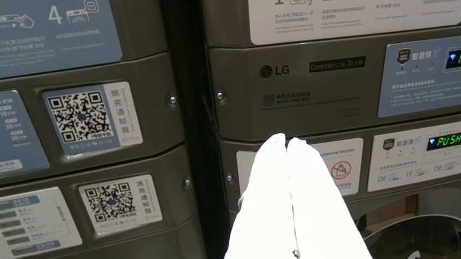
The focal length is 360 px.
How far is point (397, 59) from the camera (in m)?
0.481
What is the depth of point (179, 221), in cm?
57.5
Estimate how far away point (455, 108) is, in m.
0.546
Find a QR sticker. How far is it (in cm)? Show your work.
Pixel: (78, 110)
Endpoints: (55, 121), (107, 112)
Size in the image = sqrt((107 - 55)**2 + (121 - 112)**2) = 53 px
Actual size ~ 6.1 cm
Distance = focal length * actual size / size in the image = 360 * 6.1 / 53 = 41.4 cm
